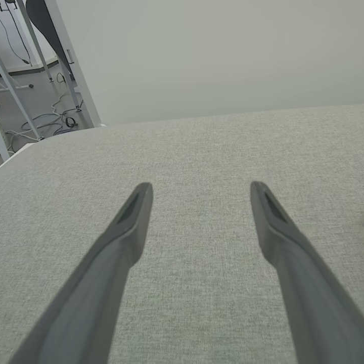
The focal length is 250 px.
What distance separates the spot at (197, 331) from the camera, in cm? 16.9 centimetres
Give me the range from the camera to the spot at (233, 218). [cm] 23.1 centimetres
quick check: the spot at (93, 259) or the spot at (269, 138) closer to cam? The spot at (93, 259)
What distance is the spot at (33, 156) from the camera at, in cm? 41.5 centimetres
Let me know the depth of the spot at (201, 226). [cm] 23.0 centimetres
What distance is the spot at (127, 112) from the camera at, in cm? 73.1 centimetres
